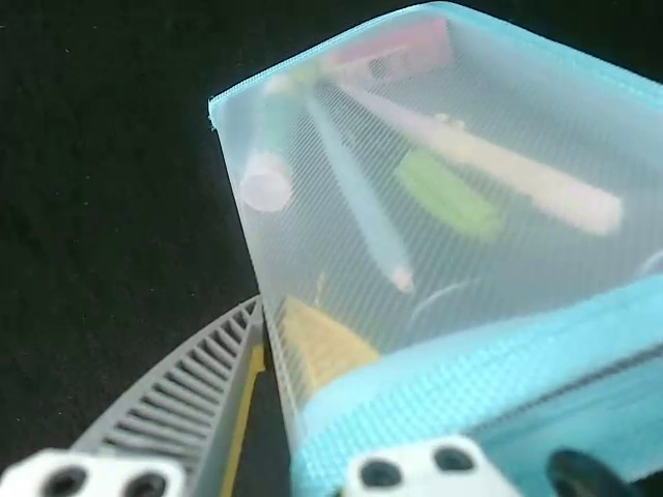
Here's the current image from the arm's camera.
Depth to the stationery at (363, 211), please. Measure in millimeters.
197
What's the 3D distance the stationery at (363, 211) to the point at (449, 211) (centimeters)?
3.5
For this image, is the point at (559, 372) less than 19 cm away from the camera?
Yes.
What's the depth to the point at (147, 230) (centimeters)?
28.6
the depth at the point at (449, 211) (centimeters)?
19.0
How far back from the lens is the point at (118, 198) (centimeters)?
29.2
